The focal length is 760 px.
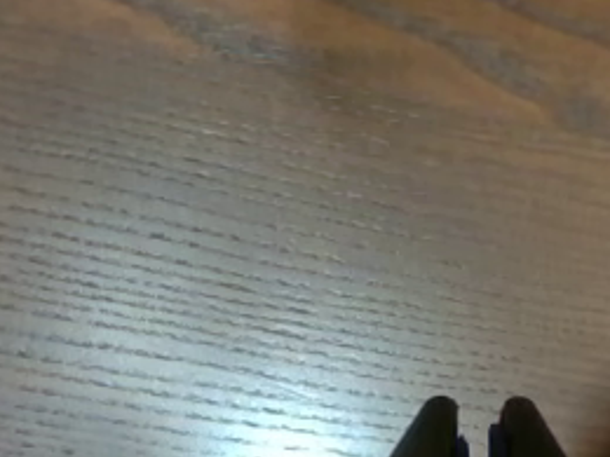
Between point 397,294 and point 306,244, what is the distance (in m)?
0.027

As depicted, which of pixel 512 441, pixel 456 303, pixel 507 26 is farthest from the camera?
pixel 456 303

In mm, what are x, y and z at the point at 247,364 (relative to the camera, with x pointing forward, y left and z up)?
(204, 13, -34)

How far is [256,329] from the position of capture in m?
0.202

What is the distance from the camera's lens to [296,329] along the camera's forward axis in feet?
0.661

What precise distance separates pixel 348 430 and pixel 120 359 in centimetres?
6.0

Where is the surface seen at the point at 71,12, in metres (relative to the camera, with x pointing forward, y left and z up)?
(0.181, 0.051, 0.048)

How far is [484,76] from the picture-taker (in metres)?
0.182

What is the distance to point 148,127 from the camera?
0.615 ft

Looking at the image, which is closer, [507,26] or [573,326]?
[507,26]

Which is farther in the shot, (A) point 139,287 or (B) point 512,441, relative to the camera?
(A) point 139,287

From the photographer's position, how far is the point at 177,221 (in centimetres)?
19.4

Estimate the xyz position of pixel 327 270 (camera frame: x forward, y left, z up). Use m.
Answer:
(0.197, -0.006, -0.010)

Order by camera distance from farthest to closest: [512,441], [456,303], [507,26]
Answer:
[456,303], [507,26], [512,441]

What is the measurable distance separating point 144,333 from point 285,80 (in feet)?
0.235

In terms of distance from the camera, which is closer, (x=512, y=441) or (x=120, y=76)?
(x=512, y=441)

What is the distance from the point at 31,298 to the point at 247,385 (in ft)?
0.181

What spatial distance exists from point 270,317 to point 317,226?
0.026 metres

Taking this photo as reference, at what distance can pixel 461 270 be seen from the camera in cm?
19.7

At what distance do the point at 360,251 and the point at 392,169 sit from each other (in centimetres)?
2.3

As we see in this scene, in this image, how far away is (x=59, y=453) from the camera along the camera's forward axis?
0.692 ft

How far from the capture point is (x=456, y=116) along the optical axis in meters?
0.185

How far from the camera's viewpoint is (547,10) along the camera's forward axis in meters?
0.177
